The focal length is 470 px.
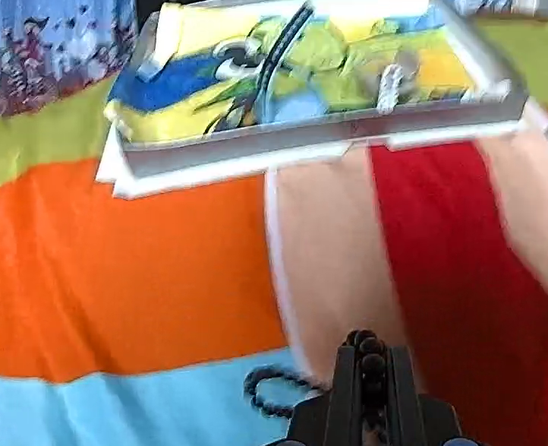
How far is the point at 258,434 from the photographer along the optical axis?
0.900 feet

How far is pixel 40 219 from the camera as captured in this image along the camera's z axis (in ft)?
1.223

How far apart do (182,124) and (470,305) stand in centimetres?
28.4

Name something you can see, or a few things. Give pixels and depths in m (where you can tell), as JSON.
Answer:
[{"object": "black bead necklace", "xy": [262, 388]}, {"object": "shallow white box", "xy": [318, 147], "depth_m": 0.372}]

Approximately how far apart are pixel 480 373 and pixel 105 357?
0.262m

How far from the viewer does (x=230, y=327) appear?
319mm

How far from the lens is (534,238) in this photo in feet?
1.124

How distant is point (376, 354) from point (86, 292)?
0.920 ft

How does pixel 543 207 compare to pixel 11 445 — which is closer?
pixel 11 445

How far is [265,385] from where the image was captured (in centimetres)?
29.3

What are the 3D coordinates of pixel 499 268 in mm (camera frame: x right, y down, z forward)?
(165, 33, 314)

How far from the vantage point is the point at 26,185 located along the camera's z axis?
0.396m

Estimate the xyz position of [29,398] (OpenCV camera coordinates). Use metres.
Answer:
(-0.183, 0.121, 0.290)

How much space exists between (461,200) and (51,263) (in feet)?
1.091

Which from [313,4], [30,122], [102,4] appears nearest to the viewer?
[30,122]

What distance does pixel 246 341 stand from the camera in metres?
0.313

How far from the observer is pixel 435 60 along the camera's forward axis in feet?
1.477
